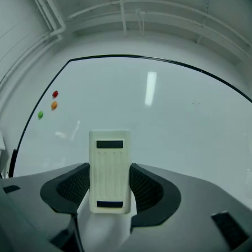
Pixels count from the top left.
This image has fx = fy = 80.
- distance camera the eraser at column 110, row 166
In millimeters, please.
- 92 mm
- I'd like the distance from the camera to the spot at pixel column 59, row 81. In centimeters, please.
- 28.6 cm
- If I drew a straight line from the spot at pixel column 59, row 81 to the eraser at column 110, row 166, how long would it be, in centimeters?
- 42.8 cm
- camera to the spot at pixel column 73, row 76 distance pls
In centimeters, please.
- 28.0 cm
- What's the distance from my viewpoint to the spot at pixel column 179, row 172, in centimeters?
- 15.1 cm
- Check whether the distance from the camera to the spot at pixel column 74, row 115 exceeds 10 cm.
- Yes
